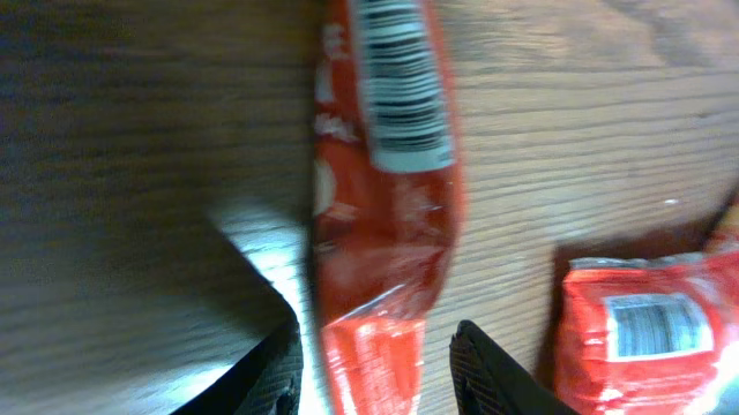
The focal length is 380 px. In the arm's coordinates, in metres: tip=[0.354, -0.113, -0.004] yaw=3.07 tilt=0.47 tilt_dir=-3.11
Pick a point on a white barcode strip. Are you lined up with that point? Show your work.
White barcode strip: pixel (658, 323)
Where the gripper would land: (368, 340)
Gap right in the picture ≈ 0.104 m
Gap up in the picture ≈ -0.019 m (measured in the arm's xy plane; from this camera angle, the point appears above the landing spot)
Picture right, in the arm's axes = (cos(yaw), sin(yaw)) = (cos(3.07), sin(3.07)) = (-0.997, 0.072)
Picture up, in the arm's axes = (-sin(yaw), cos(yaw)) = (-0.072, -0.997)
Move = gap right * picture right + gap up * picture up = 0.104 * (-0.997, 0.072) + (-0.019) * (-0.072, -0.997) = (-0.102, 0.026) m
New position = tip + move = (0.354, -0.113) + (-0.102, 0.026) = (0.252, -0.087) m
Distance to move = sqrt((-0.102)^2 + 0.026^2) = 0.105 m
Lined up (within 0.02 m)? 0.105 >= 0.02, so no
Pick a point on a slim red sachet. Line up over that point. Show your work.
Slim red sachet: pixel (388, 178)
Where the gripper would land: (368, 340)
Gap right in the picture ≈ -0.002 m
Gap up in the picture ≈ 0.048 m
Picture right, in the arm's axes = (cos(yaw), sin(yaw)) = (cos(3.07), sin(3.07)) = (-0.997, 0.072)
Picture up, in the arm's axes = (-sin(yaw), cos(yaw)) = (-0.072, -0.997)
Move = gap right * picture right + gap up * picture up = -0.002 * (-0.997, 0.072) + 0.048 * (-0.072, -0.997) = (-0.001, -0.048) m
New position = tip + move = (0.354, -0.113) + (-0.001, -0.048) = (0.353, -0.161) m
Distance to move = sqrt((-0.001)^2 + (-0.048)^2) = 0.048 m
Already lined up (within 0.02 m)? 0.048 >= 0.02, so no
